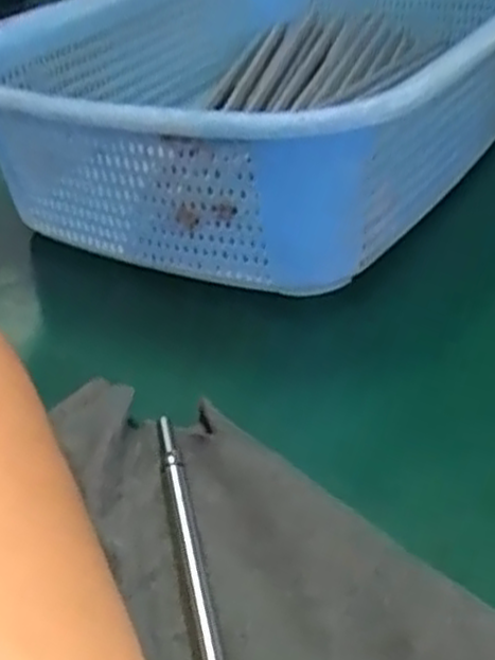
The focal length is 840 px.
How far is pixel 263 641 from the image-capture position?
22.2cm

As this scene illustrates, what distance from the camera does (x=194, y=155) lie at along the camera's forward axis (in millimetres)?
322

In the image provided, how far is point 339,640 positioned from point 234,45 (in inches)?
16.36

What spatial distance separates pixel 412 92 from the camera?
0.306 meters

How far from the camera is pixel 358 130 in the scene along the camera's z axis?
29.3 cm

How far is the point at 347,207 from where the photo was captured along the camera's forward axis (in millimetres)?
332

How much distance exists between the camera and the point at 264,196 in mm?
326

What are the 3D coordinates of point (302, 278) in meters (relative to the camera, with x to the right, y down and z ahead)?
(0.023, -0.021, 0.354)

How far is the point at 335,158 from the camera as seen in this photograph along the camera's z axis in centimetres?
30.1

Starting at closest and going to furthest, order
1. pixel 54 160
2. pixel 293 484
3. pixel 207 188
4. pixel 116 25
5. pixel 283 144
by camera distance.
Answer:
pixel 293 484, pixel 283 144, pixel 207 188, pixel 54 160, pixel 116 25

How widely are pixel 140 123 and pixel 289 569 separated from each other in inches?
6.76

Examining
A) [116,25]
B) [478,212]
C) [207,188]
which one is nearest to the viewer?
[207,188]

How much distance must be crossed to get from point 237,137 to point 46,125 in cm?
9.6

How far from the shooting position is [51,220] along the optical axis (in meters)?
0.402

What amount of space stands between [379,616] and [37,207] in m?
0.263

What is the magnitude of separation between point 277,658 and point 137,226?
8.18 inches

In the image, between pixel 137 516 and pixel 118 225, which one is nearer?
pixel 137 516

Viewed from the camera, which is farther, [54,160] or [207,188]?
[54,160]

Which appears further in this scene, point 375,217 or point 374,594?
point 375,217

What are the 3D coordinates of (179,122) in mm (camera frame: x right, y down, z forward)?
(-24, -74, 306)

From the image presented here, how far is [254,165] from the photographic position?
0.313 m

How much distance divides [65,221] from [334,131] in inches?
6.19

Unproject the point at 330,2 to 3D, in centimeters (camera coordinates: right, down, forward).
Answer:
(5.1, -20.1, 53.4)
